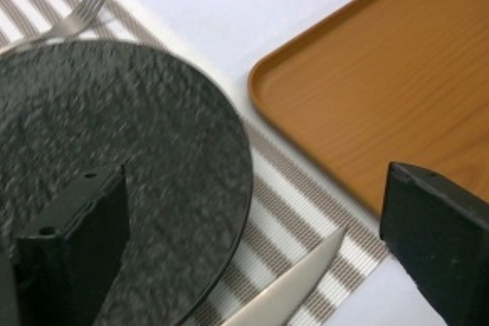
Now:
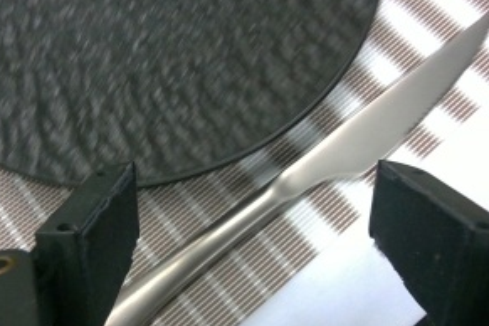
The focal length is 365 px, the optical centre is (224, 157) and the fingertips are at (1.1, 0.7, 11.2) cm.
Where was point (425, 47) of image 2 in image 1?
[293, 254]
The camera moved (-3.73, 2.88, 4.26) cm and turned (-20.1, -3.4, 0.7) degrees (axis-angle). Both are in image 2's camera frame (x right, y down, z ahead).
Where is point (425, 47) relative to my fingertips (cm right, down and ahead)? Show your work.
In image 1: (293, 254)
Lens distortion: small
Without the rotation = (293, 254) rotated by (20.1, 3.4, -0.7) degrees = (314, 123)
Parallax in x = 314 − 425 = -111 px
Pixels from centre = 314 − 224 = 90 px
Depth = (focal length × move right − pixels from centre × move ahead) ÷ parallax = (365 × (-3.73) − 90 × 4.26) ÷ (-111) = (-1361.45 − 383.4) ÷ (-111) = -1744.85 ÷ (-111) = 15.7 cm
Right of the camera = (x − centre x) × depth ÷ focal length = (425 − 224) × 15.7 ÷ 365 = 8.6 cm
Down from the camera = (y − centre y) × depth ÷ focal length = (47 − 157) × 15.7 ÷ 365 = -4.7 cm
Offset = (right, down, depth) − fingertips = (8.6, -4.7, 15.7) − (1.1, 0.7, 11.2) = (7.5, -5.4, 4.5) cm
Between the fingers? no
